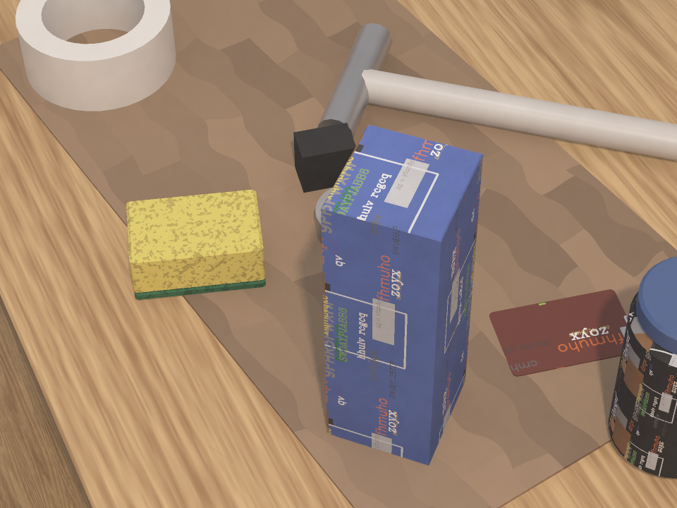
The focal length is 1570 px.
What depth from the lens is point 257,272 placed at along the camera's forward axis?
1026mm

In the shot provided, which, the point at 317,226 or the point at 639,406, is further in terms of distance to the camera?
the point at 317,226

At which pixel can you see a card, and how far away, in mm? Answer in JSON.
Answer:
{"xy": [561, 332], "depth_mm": 1008}

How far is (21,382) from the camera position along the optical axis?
194.8cm

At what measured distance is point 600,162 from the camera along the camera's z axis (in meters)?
1.118

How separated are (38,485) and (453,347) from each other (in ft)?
3.429

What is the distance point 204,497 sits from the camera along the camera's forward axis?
92.9 centimetres

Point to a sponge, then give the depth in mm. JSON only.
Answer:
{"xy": [195, 244], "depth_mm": 1012}

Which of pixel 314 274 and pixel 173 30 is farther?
pixel 173 30

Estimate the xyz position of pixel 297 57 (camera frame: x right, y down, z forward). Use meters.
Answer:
(-0.031, -0.149, 1.195)

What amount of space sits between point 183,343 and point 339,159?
17.4 centimetres

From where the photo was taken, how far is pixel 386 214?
80.8cm

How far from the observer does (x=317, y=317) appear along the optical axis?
1.020 m

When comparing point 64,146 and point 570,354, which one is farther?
point 64,146

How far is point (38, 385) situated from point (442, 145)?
0.323 m

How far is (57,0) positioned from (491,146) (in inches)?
13.54

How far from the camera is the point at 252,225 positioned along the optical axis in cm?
102.3

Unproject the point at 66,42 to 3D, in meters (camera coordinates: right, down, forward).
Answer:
(-0.196, -0.152, 1.135)

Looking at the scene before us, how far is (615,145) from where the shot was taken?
111.0 cm
